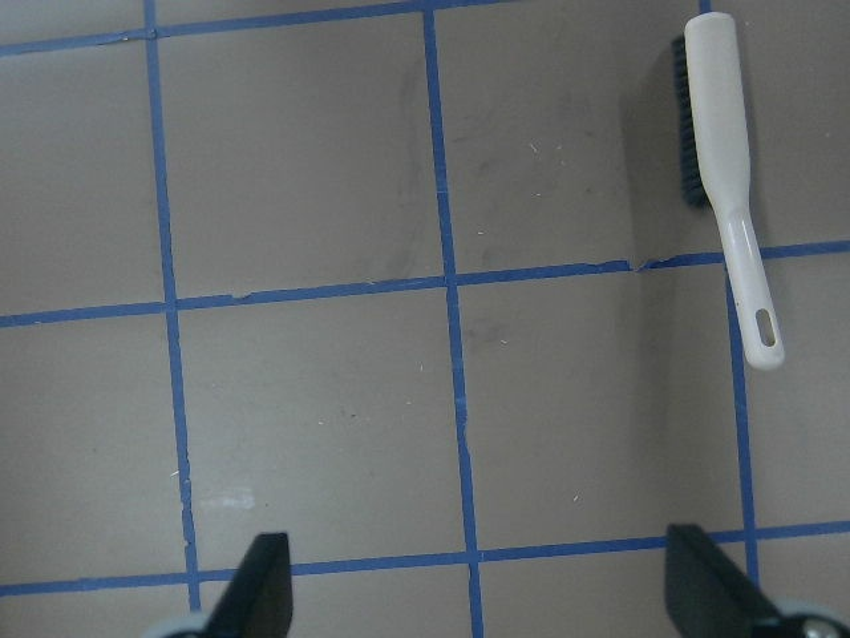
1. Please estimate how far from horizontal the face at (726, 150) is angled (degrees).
4
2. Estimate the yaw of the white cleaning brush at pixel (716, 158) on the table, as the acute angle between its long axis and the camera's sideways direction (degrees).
83
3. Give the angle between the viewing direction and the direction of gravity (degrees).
2
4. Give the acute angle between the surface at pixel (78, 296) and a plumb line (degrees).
90
